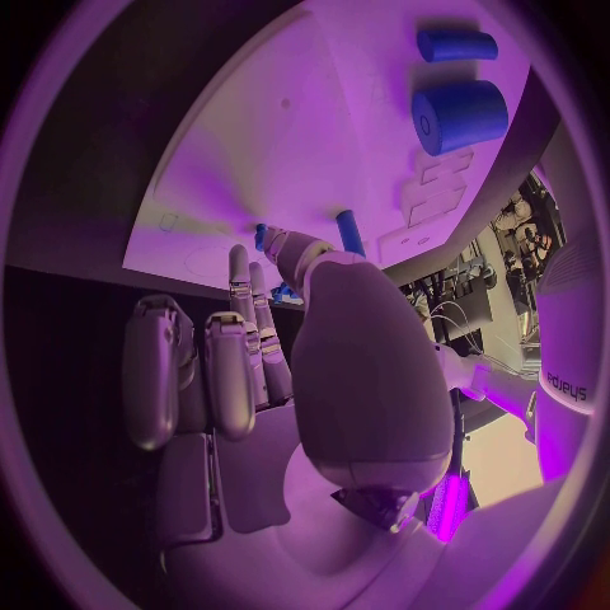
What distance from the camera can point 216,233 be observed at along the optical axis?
0.14m

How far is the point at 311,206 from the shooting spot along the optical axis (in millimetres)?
139

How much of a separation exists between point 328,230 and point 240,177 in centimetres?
10.7

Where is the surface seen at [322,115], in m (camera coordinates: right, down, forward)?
(0.012, -0.083, 0.072)

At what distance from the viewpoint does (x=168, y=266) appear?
0.499 feet

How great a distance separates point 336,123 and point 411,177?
0.09 m

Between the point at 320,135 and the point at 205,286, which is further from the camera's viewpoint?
the point at 205,286

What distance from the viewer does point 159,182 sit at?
0.243 feet

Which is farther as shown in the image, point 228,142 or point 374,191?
point 374,191

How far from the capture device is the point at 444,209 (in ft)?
0.45

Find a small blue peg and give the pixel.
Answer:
(259, 237)

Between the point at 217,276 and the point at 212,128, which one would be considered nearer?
the point at 212,128

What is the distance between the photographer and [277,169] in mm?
99

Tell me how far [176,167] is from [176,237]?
6.6 cm

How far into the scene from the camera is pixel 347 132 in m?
0.08

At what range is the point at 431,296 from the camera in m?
0.74

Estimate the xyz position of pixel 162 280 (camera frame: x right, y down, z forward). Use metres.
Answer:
(-0.163, -0.023, 0.164)

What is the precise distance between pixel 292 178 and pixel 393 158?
0.08m
